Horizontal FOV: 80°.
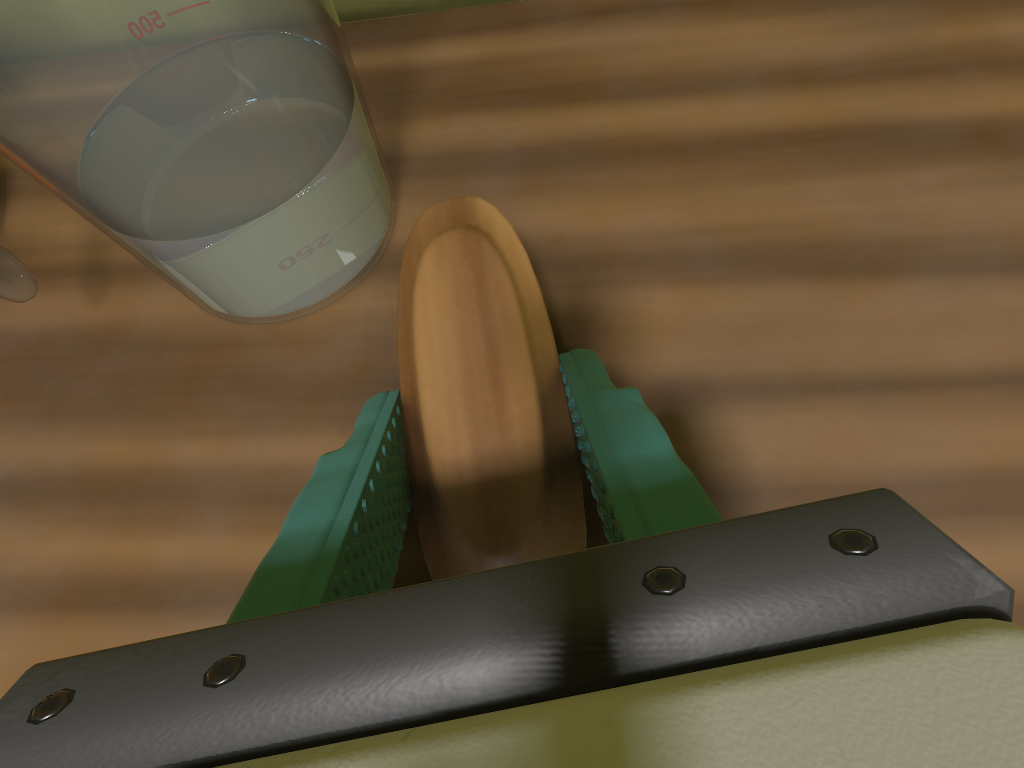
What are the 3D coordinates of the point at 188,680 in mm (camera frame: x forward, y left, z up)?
(68, 37, -33)

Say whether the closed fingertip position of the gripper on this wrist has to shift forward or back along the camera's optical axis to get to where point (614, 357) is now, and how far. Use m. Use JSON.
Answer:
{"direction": "forward", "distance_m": 0.034}

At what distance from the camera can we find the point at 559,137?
270mm

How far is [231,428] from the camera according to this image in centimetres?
22.7

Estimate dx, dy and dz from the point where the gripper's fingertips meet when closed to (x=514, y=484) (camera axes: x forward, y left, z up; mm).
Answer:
(-37, -8, -18)

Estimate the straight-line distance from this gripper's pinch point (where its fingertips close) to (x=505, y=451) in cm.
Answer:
3.5

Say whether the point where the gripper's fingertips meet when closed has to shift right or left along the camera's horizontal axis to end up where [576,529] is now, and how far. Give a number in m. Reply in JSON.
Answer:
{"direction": "right", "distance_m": 0.024}

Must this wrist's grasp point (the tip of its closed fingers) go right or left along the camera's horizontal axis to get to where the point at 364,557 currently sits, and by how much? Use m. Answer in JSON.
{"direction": "left", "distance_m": 0.022}

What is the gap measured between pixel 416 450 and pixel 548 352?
47 millimetres

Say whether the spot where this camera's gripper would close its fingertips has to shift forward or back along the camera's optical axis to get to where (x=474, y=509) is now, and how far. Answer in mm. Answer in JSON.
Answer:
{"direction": "back", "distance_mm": 38}

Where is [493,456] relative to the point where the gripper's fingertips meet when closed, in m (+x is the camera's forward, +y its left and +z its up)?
(-0.033, -0.003, -0.011)

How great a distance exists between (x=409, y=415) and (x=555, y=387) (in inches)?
1.67

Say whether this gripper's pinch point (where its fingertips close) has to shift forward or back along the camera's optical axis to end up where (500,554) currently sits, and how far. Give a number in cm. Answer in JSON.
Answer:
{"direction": "back", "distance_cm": 4.2}

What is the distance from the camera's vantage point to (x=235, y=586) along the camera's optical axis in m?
0.20

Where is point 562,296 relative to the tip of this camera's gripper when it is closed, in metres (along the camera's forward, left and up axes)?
(0.048, -0.027, 0.041)

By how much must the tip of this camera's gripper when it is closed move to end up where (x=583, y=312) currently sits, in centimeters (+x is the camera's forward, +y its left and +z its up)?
(4.4, -3.4, 3.4)

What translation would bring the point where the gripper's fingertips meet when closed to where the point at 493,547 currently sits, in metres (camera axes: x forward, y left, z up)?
(-0.041, -0.003, -0.032)

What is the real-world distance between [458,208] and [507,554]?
11.8 cm

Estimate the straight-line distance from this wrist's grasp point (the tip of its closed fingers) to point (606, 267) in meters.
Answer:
0.09

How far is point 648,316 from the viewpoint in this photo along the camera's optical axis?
0.737ft
